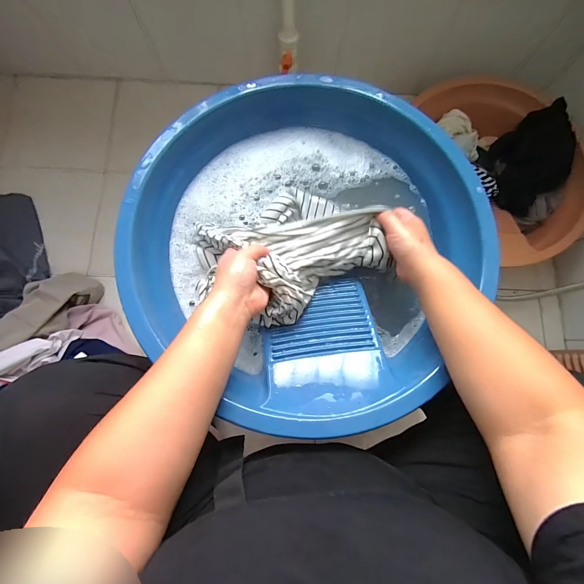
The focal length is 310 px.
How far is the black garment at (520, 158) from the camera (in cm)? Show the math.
Opposite edges: (486, 192), (575, 132)
Actual size ≈ 27.4 cm
Apparent size = √((575 − 486)² + (192 − 132)²) = 107 px
Depth = focal length × actual size ÷ apparent size = 310 × 27.4 ÷ 107 = 79.4 cm
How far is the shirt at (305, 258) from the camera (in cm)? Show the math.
Opposite edges: (199, 282), (388, 208)
Actual size ≈ 28.4 cm
Apparent size = √((388 − 199)² + (282 − 208)²) = 203 px
Depth = focal length × actual size ÷ apparent size = 310 × 28.4 ÷ 203 = 43.4 cm
